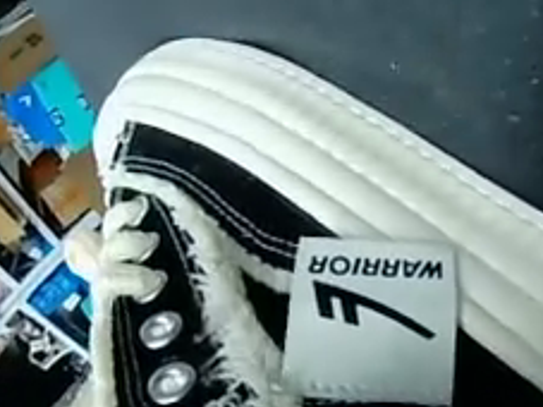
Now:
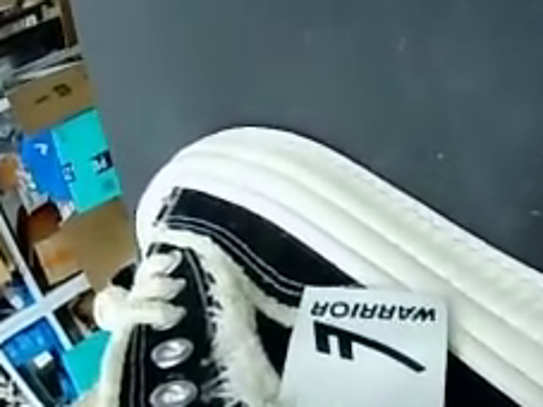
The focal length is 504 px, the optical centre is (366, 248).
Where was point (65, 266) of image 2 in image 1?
[75, 206]
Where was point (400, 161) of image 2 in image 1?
[354, 74]
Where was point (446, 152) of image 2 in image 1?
[400, 59]
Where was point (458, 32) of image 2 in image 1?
out of view
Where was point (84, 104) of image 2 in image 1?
[52, 51]
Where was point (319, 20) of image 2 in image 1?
out of view
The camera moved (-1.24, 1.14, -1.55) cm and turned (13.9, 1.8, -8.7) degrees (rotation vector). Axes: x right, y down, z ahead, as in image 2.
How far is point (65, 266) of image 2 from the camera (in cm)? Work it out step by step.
Same point in image 1: (75, 206)
Lens distortion: too large to triangulate
Depth by eye ≈ 245.9 cm
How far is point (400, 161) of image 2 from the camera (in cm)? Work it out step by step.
Same point in image 1: (354, 74)
Lens distortion: too large to triangulate
Depth by eye ≈ 14.4 cm
